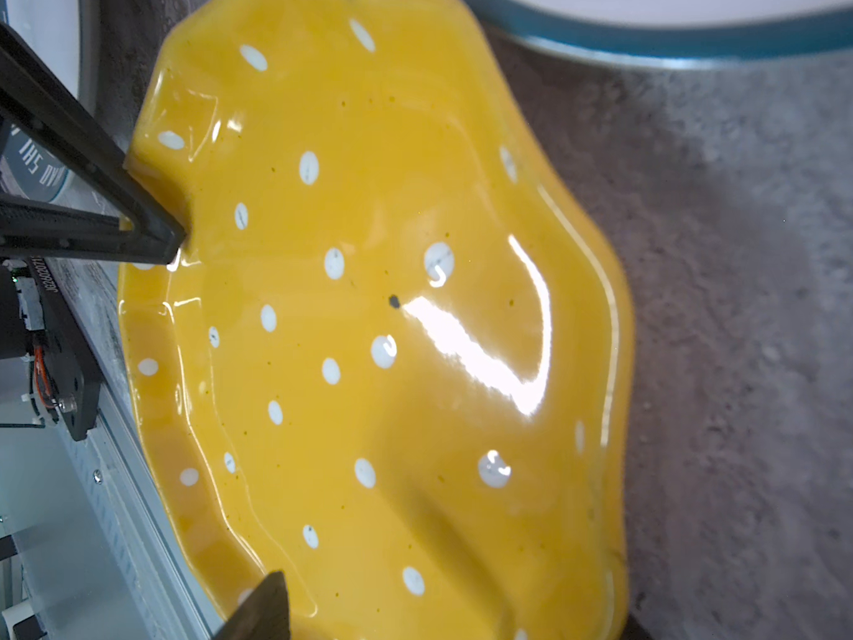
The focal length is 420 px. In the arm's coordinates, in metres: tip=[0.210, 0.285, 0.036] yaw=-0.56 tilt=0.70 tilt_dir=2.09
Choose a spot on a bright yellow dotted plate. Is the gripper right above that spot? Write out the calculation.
Bright yellow dotted plate: pixel (378, 337)
Spot straight below the gripper: (463, 552)
Offset right in the picture ≈ -0.027 m
Offset up in the picture ≈ 0.050 m
Picture right, in the arm's axes = (cos(yaw), sin(yaw)) = (cos(-0.56), sin(-0.56)) = (0.847, -0.531)
Picture up, in the arm's axes = (-sin(yaw), cos(yaw)) = (0.531, 0.847)
Move = offset right × picture right + offset up × picture up = -0.027 × (0.847, -0.531) + 0.050 × (0.531, 0.847) = (0.004, 0.057) m
Target = tip + move = (0.210, 0.285) + (0.004, 0.057) = (0.214, 0.342) m
Distance to move = √(0.004² + 0.057²) = 0.057 m
Lined up (within 0.02 m)? 0.057 ≥ 0.02, so no
